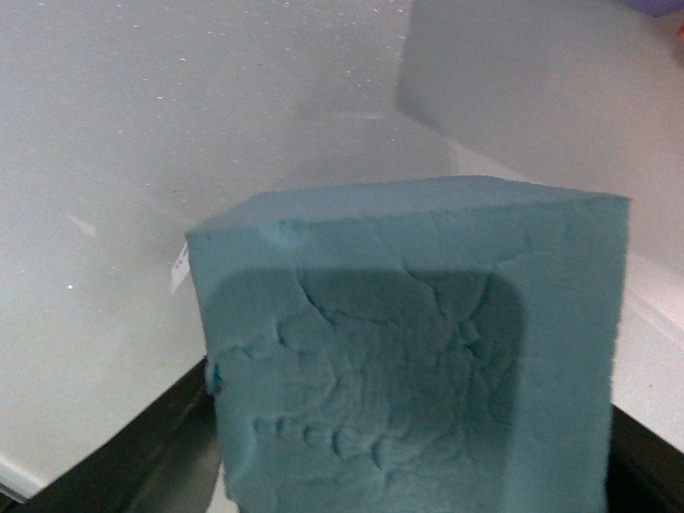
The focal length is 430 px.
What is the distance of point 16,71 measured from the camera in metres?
0.118

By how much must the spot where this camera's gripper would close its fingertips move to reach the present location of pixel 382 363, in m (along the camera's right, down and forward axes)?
(-0.002, -0.007, -0.036)

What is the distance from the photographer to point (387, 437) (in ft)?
0.215

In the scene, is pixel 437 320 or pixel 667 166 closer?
pixel 437 320

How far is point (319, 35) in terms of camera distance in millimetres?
113

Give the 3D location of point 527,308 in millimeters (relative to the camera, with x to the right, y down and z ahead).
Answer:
(27, 7, 61)

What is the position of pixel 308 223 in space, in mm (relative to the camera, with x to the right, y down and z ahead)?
(-5, -5, 62)

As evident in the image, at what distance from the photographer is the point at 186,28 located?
11.7 centimetres

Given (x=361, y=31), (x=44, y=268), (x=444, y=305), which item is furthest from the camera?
(x=44, y=268)

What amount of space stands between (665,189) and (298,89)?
0.108 meters

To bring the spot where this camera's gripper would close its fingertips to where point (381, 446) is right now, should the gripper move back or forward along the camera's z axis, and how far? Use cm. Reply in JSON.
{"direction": "back", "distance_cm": 3.5}

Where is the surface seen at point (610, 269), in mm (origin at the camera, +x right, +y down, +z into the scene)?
(38, 1, 60)

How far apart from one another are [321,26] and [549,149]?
0.232 feet

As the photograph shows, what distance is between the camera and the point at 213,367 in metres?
0.067

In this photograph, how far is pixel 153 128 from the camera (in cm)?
12.3

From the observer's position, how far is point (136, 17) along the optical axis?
0.116 m

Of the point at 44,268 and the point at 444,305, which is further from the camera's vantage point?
the point at 44,268

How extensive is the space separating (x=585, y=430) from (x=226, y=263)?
0.060 metres

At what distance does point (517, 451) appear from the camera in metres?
0.065

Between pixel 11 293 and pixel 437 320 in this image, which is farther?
pixel 11 293

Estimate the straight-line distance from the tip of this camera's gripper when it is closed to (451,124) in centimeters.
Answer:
6.6

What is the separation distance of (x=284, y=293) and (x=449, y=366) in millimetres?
27

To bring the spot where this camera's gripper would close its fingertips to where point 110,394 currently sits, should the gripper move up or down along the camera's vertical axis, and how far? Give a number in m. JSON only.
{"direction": "down", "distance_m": 0.024}

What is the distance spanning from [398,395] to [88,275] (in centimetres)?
11.8

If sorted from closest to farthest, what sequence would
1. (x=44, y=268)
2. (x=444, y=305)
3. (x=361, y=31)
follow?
1. (x=444, y=305)
2. (x=361, y=31)
3. (x=44, y=268)

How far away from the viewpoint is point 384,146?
119mm

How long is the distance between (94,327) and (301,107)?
0.100m
